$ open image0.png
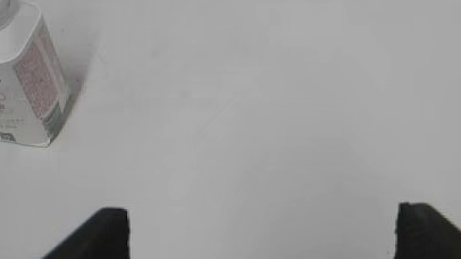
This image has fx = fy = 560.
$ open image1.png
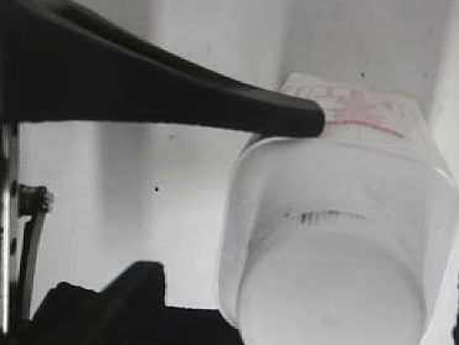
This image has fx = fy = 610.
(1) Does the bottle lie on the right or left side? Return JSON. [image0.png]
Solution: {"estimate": "left"}
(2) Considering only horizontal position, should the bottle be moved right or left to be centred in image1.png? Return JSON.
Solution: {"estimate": "left"}
